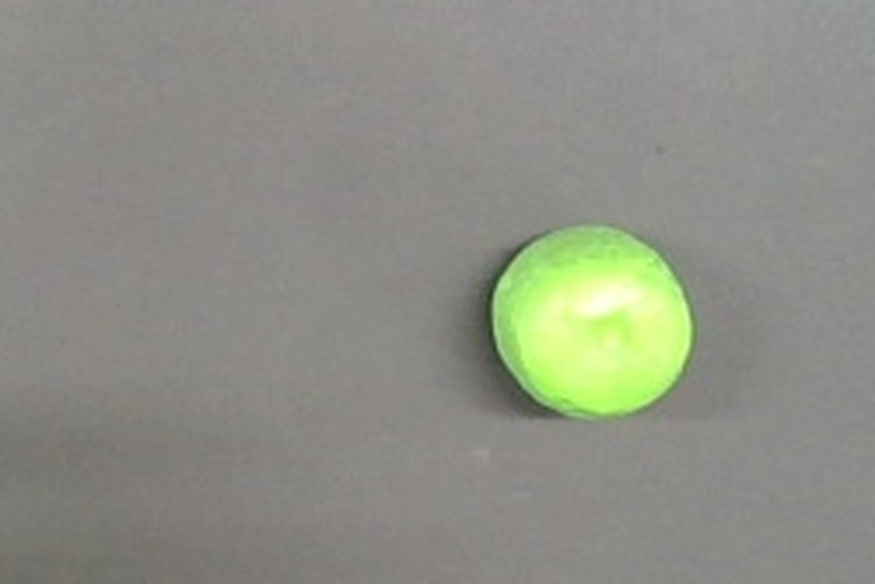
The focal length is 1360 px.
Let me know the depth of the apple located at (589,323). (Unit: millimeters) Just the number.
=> 498
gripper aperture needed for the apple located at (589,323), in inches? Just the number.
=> 2.9
